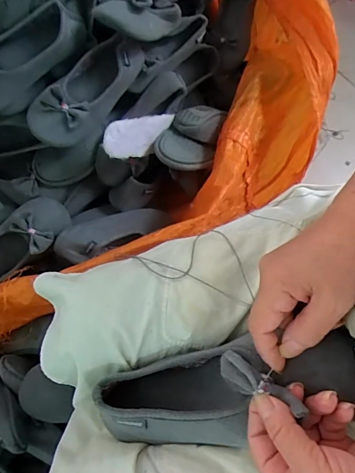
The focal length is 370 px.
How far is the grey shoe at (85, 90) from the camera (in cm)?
62.4
